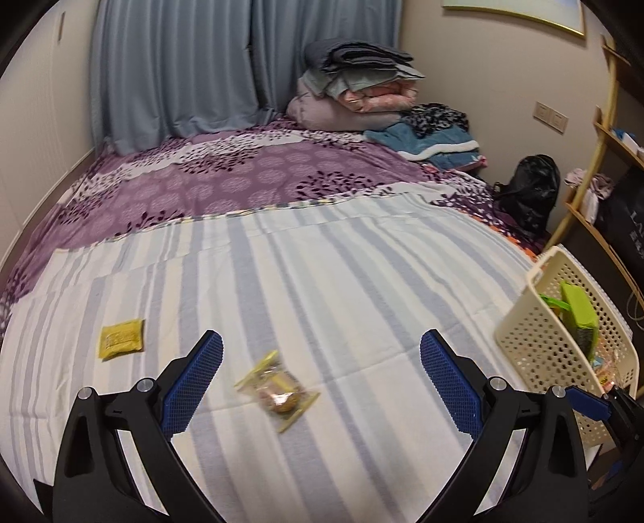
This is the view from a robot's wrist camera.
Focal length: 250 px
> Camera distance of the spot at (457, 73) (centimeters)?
It's 89.8cm away.
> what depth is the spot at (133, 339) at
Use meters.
It's about 0.230m away.
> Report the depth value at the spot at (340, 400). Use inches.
It's roughly 8.5in from the lens.
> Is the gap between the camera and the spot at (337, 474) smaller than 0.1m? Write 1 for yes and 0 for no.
0
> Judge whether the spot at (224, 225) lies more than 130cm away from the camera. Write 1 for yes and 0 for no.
0
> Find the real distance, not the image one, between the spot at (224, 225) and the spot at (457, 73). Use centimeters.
approx 142.0cm
